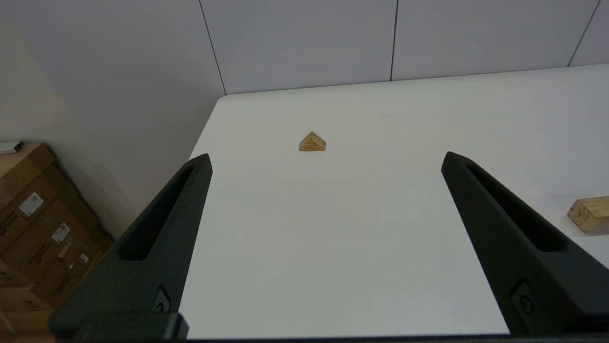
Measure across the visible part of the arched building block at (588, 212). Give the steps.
Real size ≈ 4.1 cm
Endpoints: (587, 198), (590, 232)
Apparent size = √((590 − 587)² + (232 − 198)²) = 34 px
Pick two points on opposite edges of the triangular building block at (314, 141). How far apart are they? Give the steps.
Real size ≈ 4.1 cm
Endpoints: (301, 141), (324, 141)
Apparent size = 324 − 301 = 23 px
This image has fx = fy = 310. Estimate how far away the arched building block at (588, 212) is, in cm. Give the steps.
Distance = focal length × real size ÷ apparent size = 310 × 4.1 ÷ 34 = 37.4 cm
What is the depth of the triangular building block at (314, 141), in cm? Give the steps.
Distance = focal length × real size ÷ apparent size = 310 × 4.1 ÷ 23 = 55.3 cm
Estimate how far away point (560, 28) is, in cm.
64.7
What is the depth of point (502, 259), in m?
0.085
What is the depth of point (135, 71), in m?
0.717
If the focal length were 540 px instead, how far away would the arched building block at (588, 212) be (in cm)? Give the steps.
Distance = focal length × real size ÷ apparent size = 540 × 4.1 ÷ 34 = 65.1 cm
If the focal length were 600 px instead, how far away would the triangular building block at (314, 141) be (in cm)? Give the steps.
Distance = focal length × real size ÷ apparent size = 600 × 4.1 ÷ 23 = 107.0 cm
